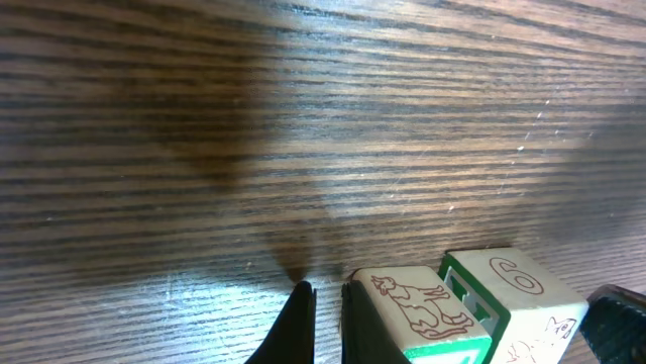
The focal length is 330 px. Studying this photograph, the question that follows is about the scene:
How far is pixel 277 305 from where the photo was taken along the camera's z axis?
0.332 ft

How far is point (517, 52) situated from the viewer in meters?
0.09

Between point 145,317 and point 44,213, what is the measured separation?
0.123ft

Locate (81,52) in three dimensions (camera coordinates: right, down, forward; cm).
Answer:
(-4.6, -2.5, 6.1)

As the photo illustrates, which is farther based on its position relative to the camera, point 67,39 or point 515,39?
point 515,39

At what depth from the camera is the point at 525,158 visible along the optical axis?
0.10 m

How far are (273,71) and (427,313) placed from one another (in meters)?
0.07

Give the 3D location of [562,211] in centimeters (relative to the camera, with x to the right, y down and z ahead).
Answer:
(8.9, 1.1, 12.2)

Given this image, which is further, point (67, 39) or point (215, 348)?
point (215, 348)

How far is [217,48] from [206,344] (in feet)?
0.28

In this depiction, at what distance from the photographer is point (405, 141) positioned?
3.53 inches

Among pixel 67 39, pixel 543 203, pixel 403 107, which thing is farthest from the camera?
pixel 543 203

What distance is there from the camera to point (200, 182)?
0.257ft

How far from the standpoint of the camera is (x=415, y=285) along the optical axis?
10.0 cm

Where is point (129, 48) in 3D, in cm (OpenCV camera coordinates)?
(-3.8, -2.6, 6.3)

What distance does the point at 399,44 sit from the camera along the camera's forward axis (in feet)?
0.26

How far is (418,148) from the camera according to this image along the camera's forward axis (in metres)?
0.09

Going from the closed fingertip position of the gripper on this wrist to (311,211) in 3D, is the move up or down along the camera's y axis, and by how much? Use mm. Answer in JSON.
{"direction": "up", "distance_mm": 26}

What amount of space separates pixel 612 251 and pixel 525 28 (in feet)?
0.38

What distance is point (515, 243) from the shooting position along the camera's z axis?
0.398 feet

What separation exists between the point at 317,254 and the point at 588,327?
8.9 cm

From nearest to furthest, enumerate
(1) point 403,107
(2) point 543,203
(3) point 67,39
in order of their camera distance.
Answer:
(3) point 67,39, (1) point 403,107, (2) point 543,203

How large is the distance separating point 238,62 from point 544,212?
11.6cm

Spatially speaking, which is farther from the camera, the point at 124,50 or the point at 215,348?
the point at 215,348

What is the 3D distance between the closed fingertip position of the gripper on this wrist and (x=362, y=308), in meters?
0.02

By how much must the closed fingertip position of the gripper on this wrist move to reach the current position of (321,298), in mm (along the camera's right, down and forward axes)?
(0, 3, 9)

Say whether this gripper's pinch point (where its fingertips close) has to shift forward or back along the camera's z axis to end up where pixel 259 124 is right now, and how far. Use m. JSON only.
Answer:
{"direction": "back", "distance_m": 0.019}
